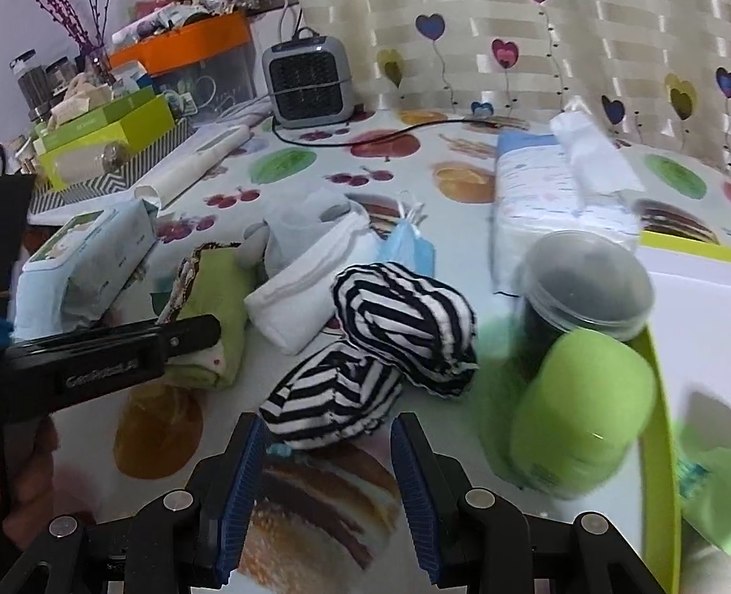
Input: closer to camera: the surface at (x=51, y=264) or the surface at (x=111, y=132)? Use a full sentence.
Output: Checking the surface at (x=51, y=264) against the surface at (x=111, y=132), the one with less depth is the surface at (x=51, y=264).
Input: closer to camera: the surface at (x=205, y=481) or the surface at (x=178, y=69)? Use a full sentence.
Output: Checking the surface at (x=205, y=481) against the surface at (x=178, y=69), the one with less depth is the surface at (x=205, y=481).
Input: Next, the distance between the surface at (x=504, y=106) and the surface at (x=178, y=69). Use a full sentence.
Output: The distance separating the surface at (x=504, y=106) and the surface at (x=178, y=69) is roughly 59.6 cm.
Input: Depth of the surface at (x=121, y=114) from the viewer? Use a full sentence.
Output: The surface at (x=121, y=114) sits 52.8 cm from the camera.
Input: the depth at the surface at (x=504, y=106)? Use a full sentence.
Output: The camera depth at the surface at (x=504, y=106) is 56.4 cm.
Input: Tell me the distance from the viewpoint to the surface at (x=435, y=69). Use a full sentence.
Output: The z-distance from the camera to the surface at (x=435, y=69) is 55.9 cm.
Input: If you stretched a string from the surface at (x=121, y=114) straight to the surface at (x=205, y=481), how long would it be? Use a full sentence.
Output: The surface at (x=121, y=114) and the surface at (x=205, y=481) sit about 68.5 cm from each other.
